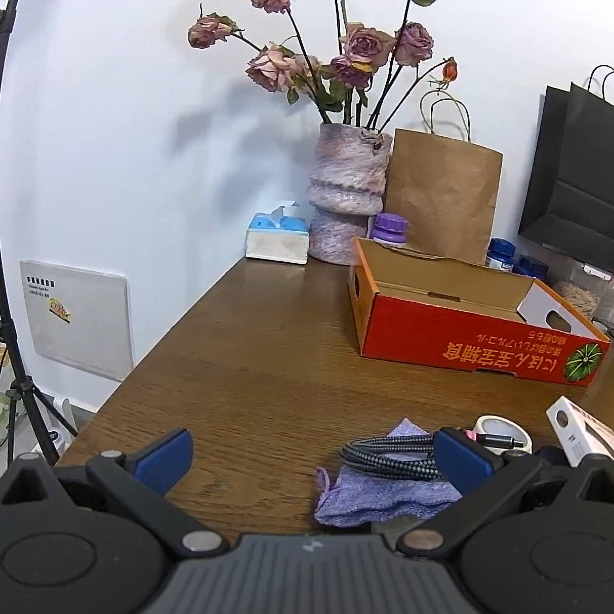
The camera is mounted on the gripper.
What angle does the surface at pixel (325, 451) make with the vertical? About 90 deg.
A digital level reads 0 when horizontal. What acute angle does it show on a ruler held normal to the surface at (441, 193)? About 6 deg.
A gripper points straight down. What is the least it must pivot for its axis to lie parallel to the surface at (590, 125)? About 6 deg.
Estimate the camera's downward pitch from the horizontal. About 25 deg.
